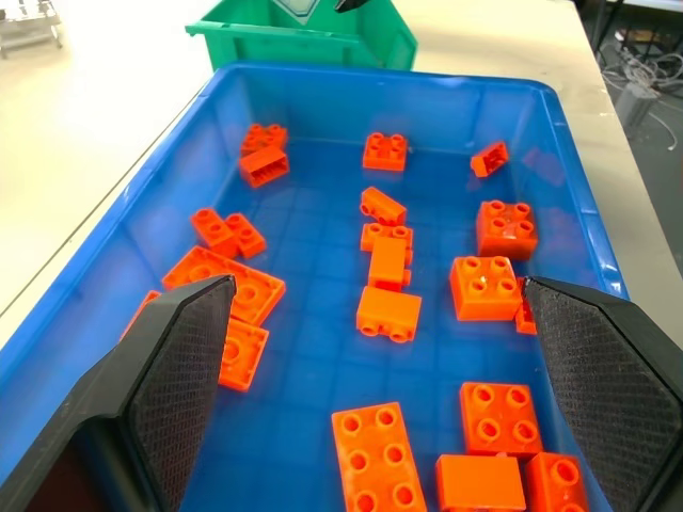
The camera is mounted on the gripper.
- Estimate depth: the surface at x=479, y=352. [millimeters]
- Looks like 215 millimeters.
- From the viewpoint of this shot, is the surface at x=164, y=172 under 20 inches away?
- Yes
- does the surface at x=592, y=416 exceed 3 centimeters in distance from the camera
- Yes
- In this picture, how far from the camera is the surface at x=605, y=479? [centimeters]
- Somewhere near 7 centimeters.
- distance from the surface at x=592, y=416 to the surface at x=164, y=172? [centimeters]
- About 22 centimeters apart.
